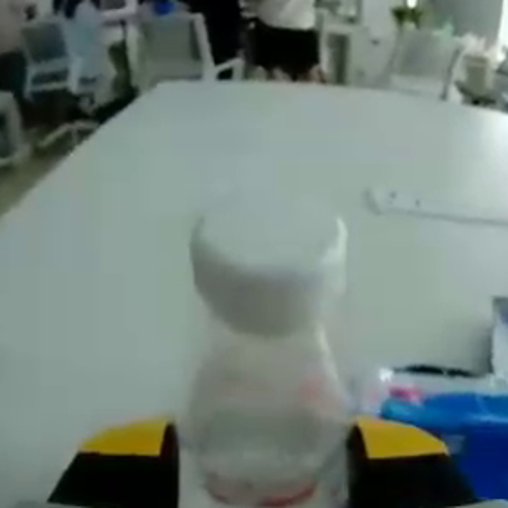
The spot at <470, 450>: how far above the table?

4.9 cm

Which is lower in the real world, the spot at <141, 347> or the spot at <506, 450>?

the spot at <141, 347>

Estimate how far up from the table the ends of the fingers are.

9.7 cm

